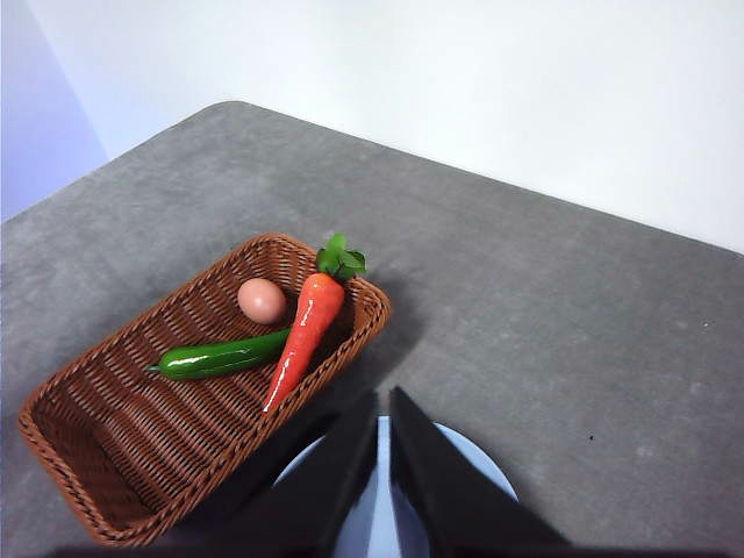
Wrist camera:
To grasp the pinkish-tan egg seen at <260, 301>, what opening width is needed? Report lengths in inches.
1.9 in

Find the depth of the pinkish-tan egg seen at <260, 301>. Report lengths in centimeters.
52.7 cm

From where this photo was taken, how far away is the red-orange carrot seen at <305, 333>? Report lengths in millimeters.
471 mm

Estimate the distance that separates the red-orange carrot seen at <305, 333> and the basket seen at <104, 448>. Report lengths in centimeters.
20.3 cm

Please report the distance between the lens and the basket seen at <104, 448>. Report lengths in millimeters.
464 mm

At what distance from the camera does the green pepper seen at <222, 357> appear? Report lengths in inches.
19.1 in

